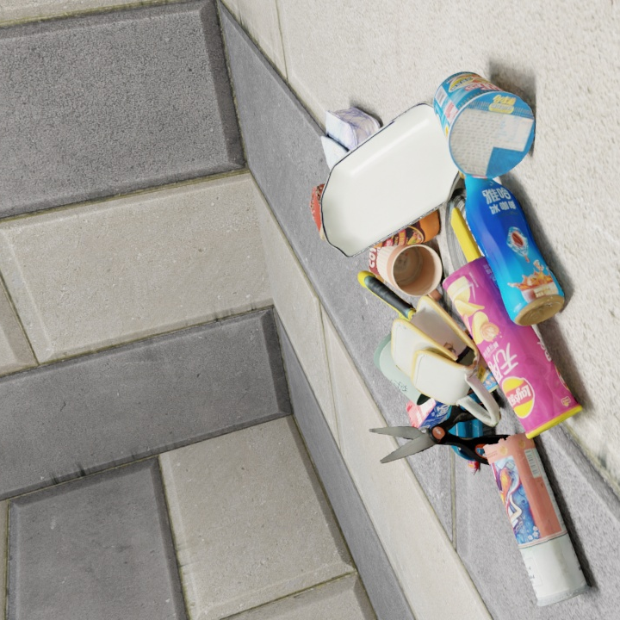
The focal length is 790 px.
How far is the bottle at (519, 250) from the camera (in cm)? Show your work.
Edges: (468, 175), (536, 324)
Physical size parallel to the image plane ≈ 18.9 cm
Size in the image = √((536 − 468)² + (324 − 175)²) = 164 px
Depth = focal length × physical size / size in the image = 790 × 18.9 / 164 = 91.0 cm
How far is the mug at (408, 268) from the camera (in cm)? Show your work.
Edges: (374, 272), (442, 272)
Physical size parallel to the image plane ≈ 11.1 cm
Size in the image = 442 − 374 = 68 px
Depth = focal length × physical size / size in the image = 790 × 11.1 / 68 = 129.0 cm
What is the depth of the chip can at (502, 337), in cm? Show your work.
Edges: (464, 264), (556, 425)
Physical size parallel to the image plane ≈ 21.7 cm
Size in the image = √((556 − 464)² + (425 − 264)²) = 185 px
Depth = focal length × physical size / size in the image = 790 × 21.7 / 185 = 92.7 cm
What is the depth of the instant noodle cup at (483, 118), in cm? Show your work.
Edges: (478, 74), (478, 178)
Physical size parallel to the image plane ≈ 11.5 cm
Size in the image = 178 − 74 = 104 px
Depth = focal length × physical size / size in the image = 790 × 11.5 / 104 = 87.4 cm
